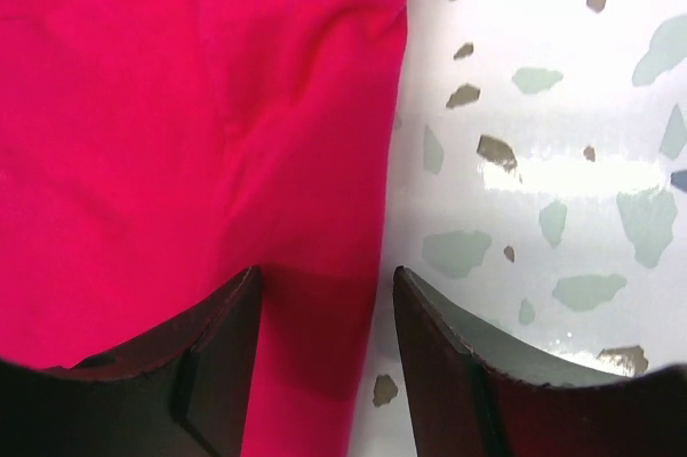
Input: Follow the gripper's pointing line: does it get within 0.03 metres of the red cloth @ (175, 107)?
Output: no
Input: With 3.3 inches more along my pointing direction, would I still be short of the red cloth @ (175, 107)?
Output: no
